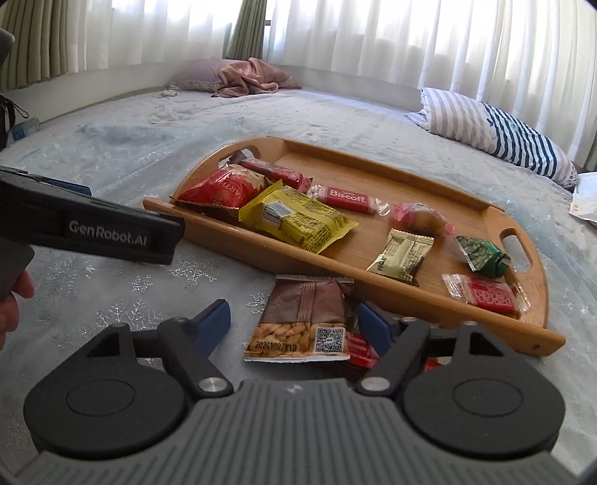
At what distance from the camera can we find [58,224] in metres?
0.076

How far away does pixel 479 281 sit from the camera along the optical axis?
0.651 feet

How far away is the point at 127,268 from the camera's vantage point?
0.179 meters

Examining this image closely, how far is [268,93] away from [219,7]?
27.62 inches

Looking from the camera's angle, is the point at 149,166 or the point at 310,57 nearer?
the point at 149,166

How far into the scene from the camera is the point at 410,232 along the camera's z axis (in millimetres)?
257

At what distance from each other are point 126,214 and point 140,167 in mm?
229

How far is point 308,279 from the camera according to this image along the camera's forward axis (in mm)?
178

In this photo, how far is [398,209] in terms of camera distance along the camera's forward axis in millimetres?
265

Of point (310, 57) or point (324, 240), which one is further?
point (310, 57)

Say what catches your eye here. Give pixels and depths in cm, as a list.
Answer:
- Biscoff biscuit (345,196): 28.5 cm
- yellow bag (295,216): 21.9 cm
- wooden tray (410,295): 16.3 cm
- brown peanut packet (306,321): 14.4 cm
- red packet (360,349): 12.6 cm

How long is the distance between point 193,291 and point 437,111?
111.3 centimetres

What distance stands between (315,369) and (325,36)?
173.5cm

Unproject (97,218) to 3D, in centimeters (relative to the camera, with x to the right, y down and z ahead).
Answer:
(-7.9, -0.8, 9.1)

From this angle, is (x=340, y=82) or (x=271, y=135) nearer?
(x=271, y=135)

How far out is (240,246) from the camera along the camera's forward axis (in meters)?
0.195

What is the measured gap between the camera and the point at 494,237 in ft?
0.896

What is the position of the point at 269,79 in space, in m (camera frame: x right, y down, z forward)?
(-0.131, -0.806, 1.248)
